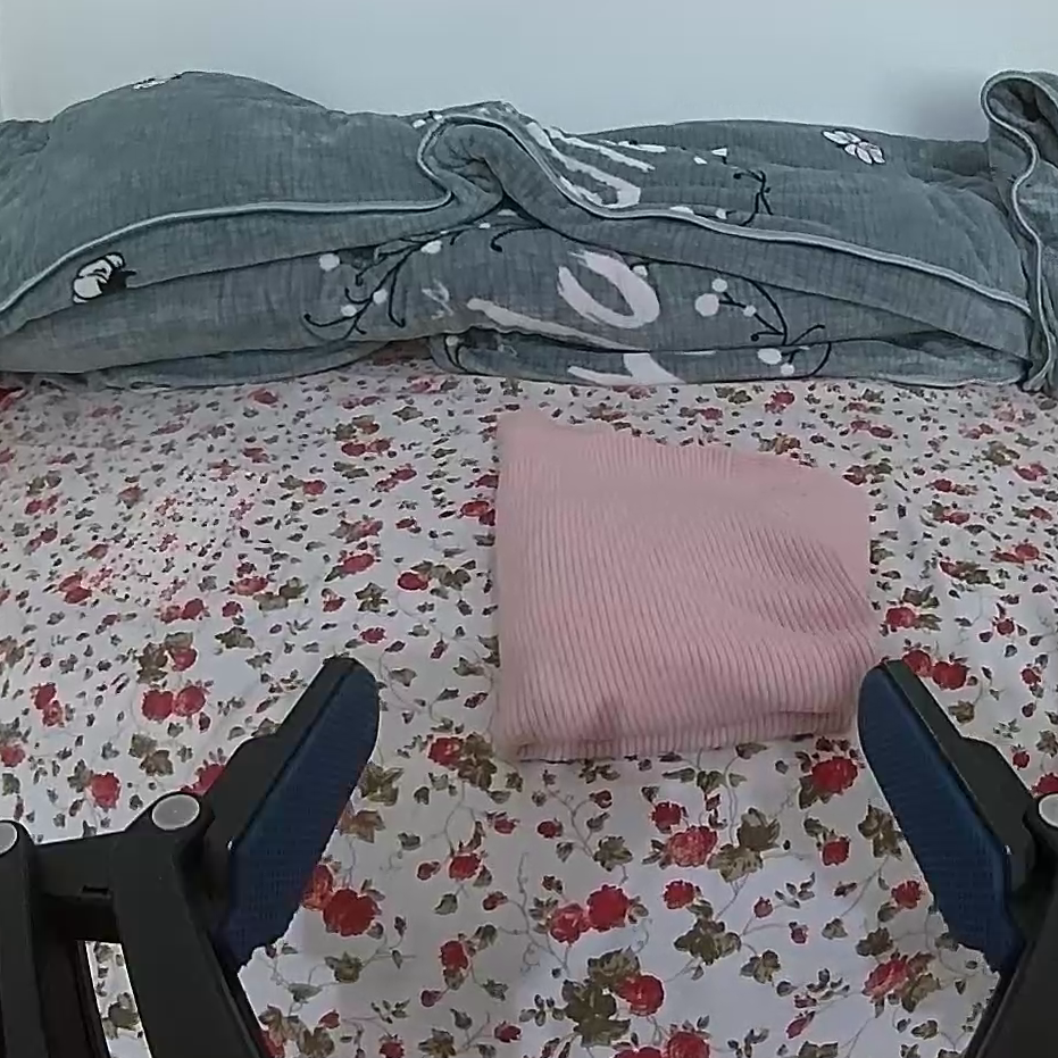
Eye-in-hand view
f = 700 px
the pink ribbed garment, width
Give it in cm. 19.5
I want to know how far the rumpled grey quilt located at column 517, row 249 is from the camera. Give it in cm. 60.8
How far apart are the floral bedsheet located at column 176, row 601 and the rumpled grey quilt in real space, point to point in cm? 41.3
